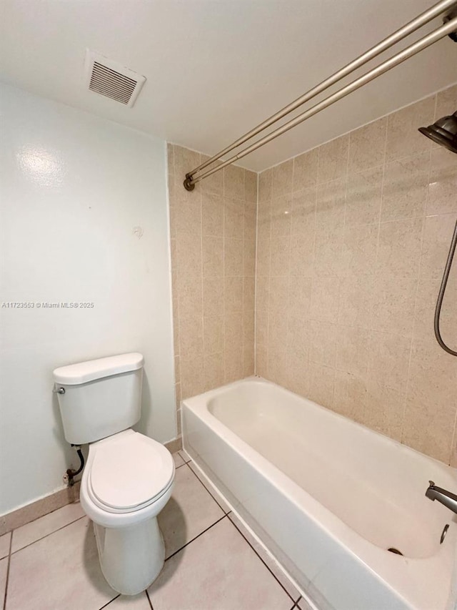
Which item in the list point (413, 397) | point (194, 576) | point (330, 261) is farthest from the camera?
point (330, 261)

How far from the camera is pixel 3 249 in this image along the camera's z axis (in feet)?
3.65

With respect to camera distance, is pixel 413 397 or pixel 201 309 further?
pixel 201 309

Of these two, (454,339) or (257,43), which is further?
(454,339)

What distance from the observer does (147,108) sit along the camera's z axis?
122 cm

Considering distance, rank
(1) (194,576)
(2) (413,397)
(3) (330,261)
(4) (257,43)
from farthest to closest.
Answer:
(3) (330,261) → (2) (413,397) → (1) (194,576) → (4) (257,43)

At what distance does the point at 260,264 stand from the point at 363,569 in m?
1.72

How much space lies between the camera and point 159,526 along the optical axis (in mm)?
1281

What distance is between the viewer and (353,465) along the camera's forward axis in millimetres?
1467

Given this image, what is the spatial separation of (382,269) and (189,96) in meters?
1.28

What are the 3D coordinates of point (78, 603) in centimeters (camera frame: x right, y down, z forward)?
(-58, 116, 97)

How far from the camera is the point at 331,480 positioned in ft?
4.74

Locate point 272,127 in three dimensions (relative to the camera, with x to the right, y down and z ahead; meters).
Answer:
(0.25, -1.00, 1.41)

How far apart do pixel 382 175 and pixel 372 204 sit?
0.14 meters

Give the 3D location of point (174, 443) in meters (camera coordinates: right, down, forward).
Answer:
(-0.39, 0.99, 1.78)

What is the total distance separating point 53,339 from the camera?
1265 mm

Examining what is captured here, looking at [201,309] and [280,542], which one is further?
[201,309]

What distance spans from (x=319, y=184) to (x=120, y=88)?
118 cm

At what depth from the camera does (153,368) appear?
5.33 ft

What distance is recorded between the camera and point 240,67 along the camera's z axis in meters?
0.99

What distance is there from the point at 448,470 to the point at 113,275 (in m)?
1.93

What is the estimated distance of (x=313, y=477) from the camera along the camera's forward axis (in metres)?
1.47

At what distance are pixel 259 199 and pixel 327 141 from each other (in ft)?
2.02
